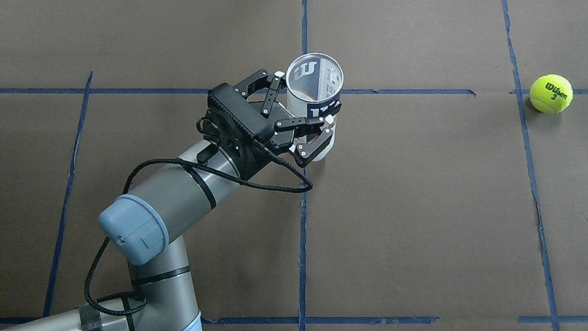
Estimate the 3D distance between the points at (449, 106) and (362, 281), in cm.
35.5
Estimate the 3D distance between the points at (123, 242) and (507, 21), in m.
0.809
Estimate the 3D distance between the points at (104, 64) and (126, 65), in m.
0.042
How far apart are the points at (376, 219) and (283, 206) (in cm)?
15.9
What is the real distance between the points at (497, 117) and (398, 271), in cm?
34.0
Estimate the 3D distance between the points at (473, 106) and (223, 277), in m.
0.534
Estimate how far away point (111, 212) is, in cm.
51.7
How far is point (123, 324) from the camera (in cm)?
57.6
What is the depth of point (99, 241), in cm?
79.4
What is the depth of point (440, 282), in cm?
78.1
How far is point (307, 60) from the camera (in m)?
0.672
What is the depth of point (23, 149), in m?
0.854
